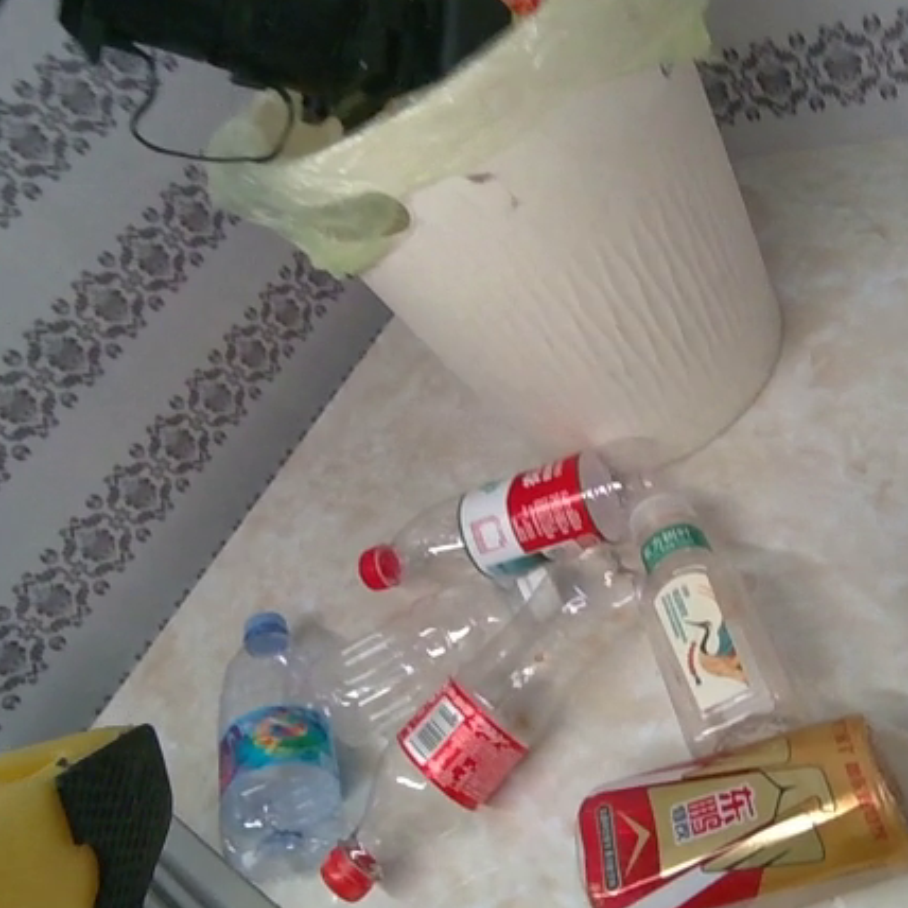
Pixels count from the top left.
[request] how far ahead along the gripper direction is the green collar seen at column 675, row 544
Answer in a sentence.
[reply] The remaining forward travel before the fingers are even with the green collar seen at column 675, row 544 is 334 millimeters.
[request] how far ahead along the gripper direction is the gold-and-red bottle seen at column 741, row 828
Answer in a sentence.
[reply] The remaining forward travel before the fingers are even with the gold-and-red bottle seen at column 741, row 828 is 173 millimeters.
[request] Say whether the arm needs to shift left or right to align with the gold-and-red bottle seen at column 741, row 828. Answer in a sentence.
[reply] Horizontally, the gold-and-red bottle seen at column 741, row 828 is offset from the gripper to the right.
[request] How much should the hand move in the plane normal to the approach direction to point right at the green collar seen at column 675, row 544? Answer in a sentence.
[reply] Aligning the claw with the green collar seen at column 675, row 544 in the tool frame takes 60 millimeters right and 180 millimeters down.
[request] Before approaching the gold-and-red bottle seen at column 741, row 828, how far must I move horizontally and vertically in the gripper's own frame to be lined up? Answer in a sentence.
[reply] The sideways and vertical offset from the gripper's axis to the gold-and-red bottle seen at column 741, row 828 is 71 millimeters right and 217 millimeters down.
